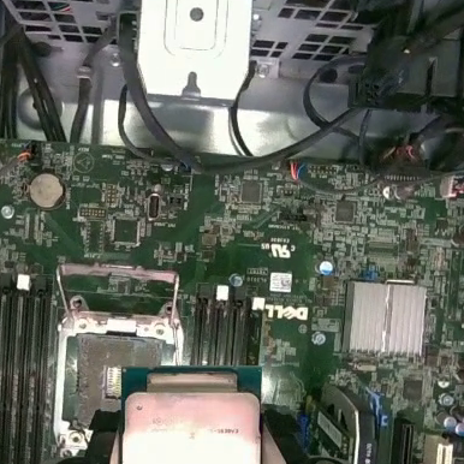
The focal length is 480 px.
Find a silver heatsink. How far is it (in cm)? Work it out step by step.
Pixel: (386, 313)
Edges: (347, 315), (423, 320)
Apparent size = √((423 - 347)² + (320 - 315)²) = 76 px
Actual size ≈ 4.5 cm
Distance from the camera = focal length · actual size / apparent size = 480 · 4.5 / 76 = 28.4 cm
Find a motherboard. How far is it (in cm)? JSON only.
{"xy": [335, 292], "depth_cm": 29.2}
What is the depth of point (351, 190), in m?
0.286
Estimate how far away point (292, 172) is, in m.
0.272
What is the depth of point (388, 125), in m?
0.291
